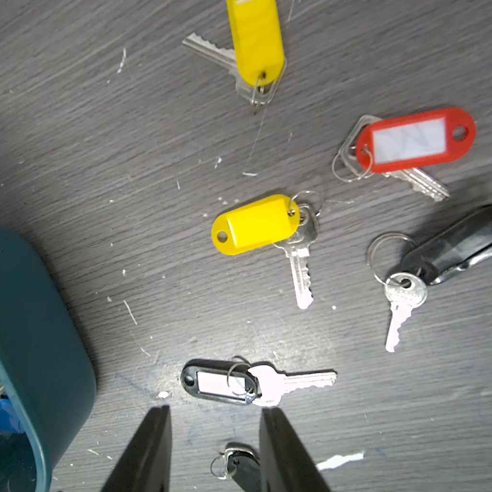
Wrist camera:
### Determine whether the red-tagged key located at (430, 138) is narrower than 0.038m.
yep

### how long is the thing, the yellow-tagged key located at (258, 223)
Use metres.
0.049m

